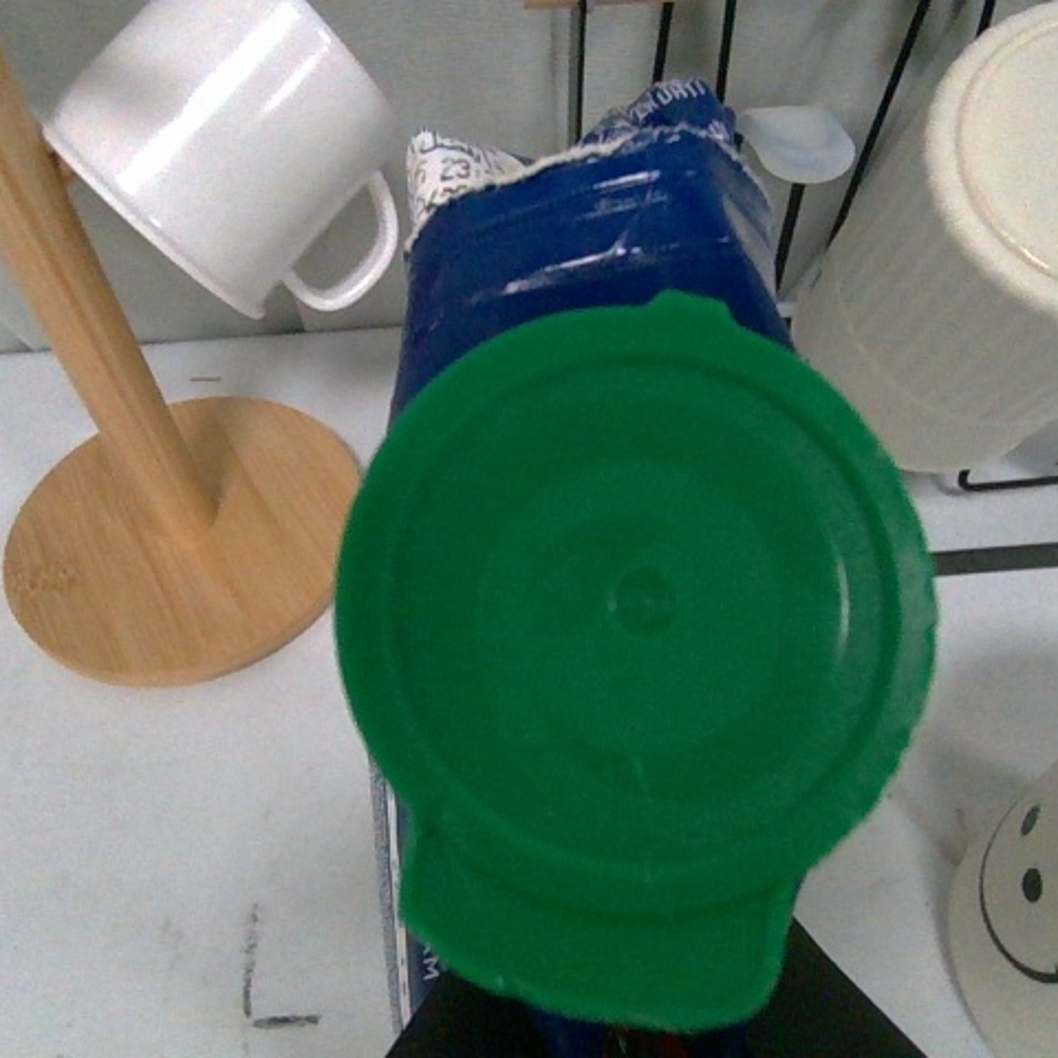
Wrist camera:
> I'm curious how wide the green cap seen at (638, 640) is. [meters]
It measures about 0.037 m.
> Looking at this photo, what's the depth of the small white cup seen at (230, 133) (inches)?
Somewhere near 8.0 in.
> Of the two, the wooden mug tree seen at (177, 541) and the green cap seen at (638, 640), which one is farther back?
The wooden mug tree lies farther out.
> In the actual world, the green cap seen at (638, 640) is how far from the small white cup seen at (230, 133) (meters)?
Roughly 0.192 m.
